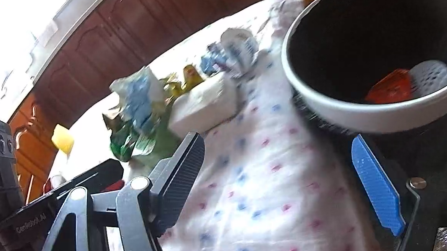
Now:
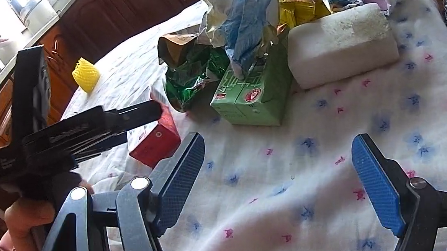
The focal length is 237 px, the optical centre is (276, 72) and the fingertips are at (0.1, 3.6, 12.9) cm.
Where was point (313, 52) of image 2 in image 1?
[179, 117]
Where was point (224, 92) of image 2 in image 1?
[139, 147]
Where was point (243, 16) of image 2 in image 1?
[134, 101]
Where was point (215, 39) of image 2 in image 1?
[124, 115]
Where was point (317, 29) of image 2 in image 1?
[187, 98]
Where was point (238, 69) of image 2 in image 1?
[141, 132]
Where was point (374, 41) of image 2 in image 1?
[210, 105]
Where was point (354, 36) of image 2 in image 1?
[200, 103]
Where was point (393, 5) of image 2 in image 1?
[250, 65]
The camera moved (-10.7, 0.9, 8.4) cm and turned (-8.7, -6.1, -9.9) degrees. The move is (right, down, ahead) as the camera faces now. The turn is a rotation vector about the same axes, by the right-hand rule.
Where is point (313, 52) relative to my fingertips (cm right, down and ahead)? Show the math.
In image 1: (179, 117)
Lens distortion: too large to triangulate
Estimated depth ≈ 16.6 cm
Right of the camera = (x - centre x) · depth / focal length = (313 - 276) · 16.6 / 237 = 2.6 cm
Down from the camera = (y - centre y) · depth / focal length = (52 - 72) · 16.6 / 237 = -1.4 cm
From the fingertips = (right, down, depth) - fingertips = (2.6, -1.4, 16.6) - (0.1, 3.6, 12.9) = (2.5, -5.0, 3.7) cm
Would the fingertips close on that exact spot? no
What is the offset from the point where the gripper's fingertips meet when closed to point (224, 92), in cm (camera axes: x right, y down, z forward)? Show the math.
In image 1: (139, 147)
Lens distortion: too large to triangulate
Estimated depth ≈ 18.0 cm
Right of the camera = (x - centre x) · depth / focal length = (224 - 276) · 18.0 / 237 = -3.9 cm
Down from the camera = (y - centre y) · depth / focal length = (92 - 72) · 18.0 / 237 = 1.5 cm
From the fingertips = (right, down, depth) - fingertips = (-3.9, 1.5, 18.0) - (0.1, 3.6, 12.9) = (-4.0, -2.1, 5.1) cm
Would the fingertips close on that exact spot? no
